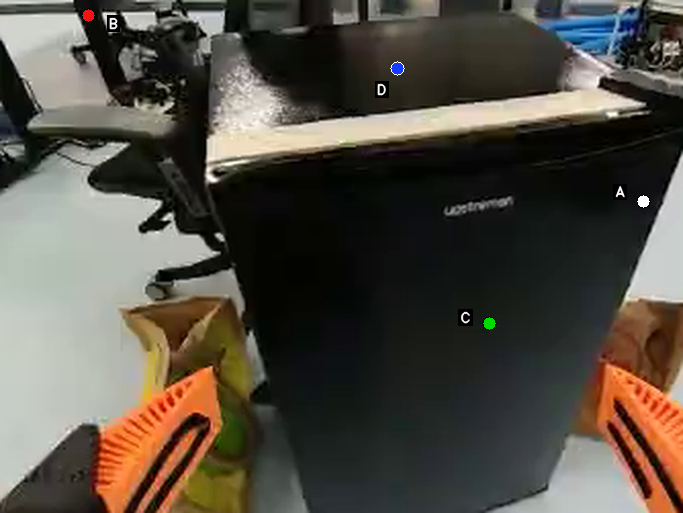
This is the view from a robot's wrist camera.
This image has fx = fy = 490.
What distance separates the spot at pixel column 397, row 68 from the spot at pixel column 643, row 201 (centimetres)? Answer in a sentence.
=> The spot at pixel column 397, row 68 and the spot at pixel column 643, row 201 are 31.5 centimetres apart.
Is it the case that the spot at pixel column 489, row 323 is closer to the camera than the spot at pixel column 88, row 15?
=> Yes.
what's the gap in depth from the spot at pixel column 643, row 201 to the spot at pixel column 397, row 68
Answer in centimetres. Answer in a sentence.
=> The spot at pixel column 397, row 68 sits deeper in the scene than the spot at pixel column 643, row 201, by 8.5 centimetres.
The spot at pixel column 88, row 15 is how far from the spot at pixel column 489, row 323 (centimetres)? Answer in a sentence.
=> The direct distance between the spot at pixel column 489, row 323 and the spot at pixel column 88, row 15 works out to 234.4 centimetres.
